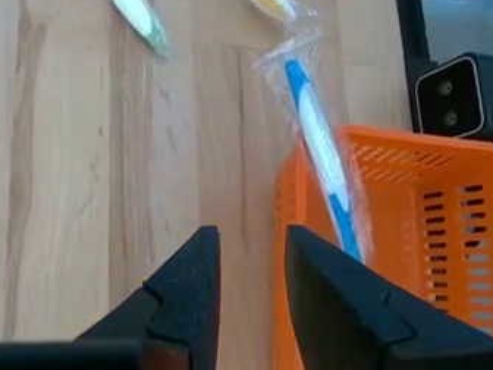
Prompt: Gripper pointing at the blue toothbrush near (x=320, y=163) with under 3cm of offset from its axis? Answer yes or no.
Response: No

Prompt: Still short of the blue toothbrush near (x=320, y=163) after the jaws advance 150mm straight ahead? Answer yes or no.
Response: No

